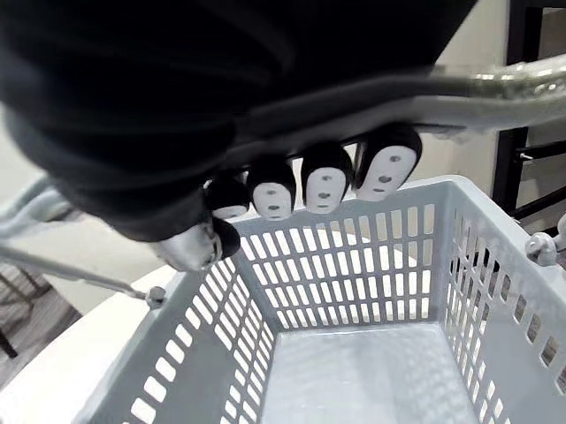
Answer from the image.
Input: How far does pixel 56,199 lie from the point of view of this shot (centimeters)?
Output: Approx. 9.2 centimeters
Input: Work out how much farther pixel 424,152 lies from the camera than pixel 114,388 does. (Unit: centimeters)
Output: Approx. 45.7 centimeters
Input: Find out if pixel 542,344 is farther than 7 centimeters from the camera
Output: Yes
Input: At what distance from the camera does pixel 305,233 appear (centimeters)?
Output: Approx. 30.8 centimeters
